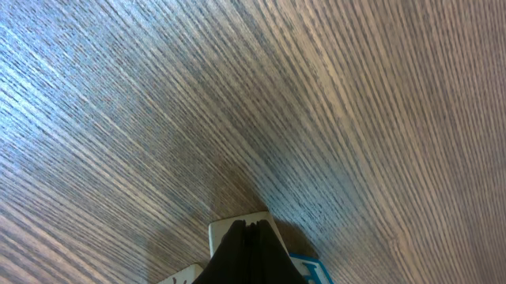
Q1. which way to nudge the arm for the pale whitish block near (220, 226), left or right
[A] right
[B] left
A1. B

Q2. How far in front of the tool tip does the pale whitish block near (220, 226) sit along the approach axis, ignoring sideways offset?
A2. 1.8 centimetres

